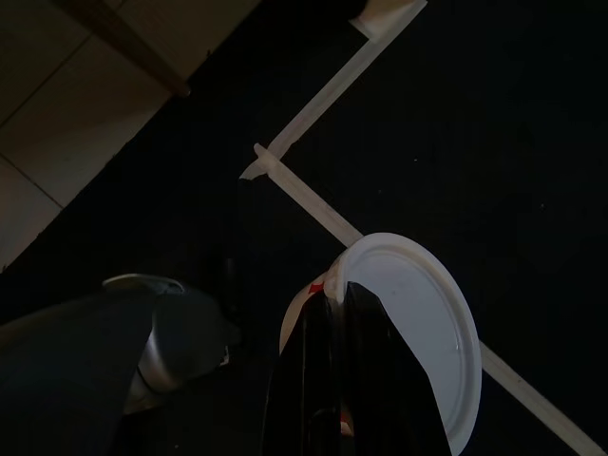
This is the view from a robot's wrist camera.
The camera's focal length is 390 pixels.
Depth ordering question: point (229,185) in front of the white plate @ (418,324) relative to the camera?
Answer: no
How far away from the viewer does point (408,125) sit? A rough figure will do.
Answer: 68 centimetres
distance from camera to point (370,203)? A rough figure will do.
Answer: 67 centimetres
